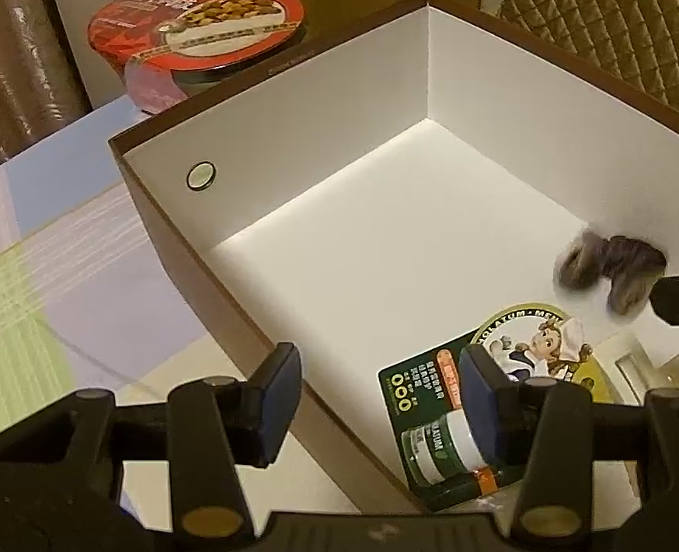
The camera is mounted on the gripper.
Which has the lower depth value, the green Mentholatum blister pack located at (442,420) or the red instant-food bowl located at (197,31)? The green Mentholatum blister pack.
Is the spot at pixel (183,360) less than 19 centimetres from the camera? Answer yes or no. No.
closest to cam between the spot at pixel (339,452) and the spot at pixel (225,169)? The spot at pixel (339,452).
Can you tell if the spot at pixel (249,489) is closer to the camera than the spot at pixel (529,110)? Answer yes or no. Yes.
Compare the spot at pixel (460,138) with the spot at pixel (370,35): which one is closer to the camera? The spot at pixel (370,35).
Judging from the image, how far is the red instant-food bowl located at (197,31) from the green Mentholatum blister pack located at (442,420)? 32.8 centimetres.
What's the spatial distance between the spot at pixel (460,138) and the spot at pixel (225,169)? 19.1 centimetres.
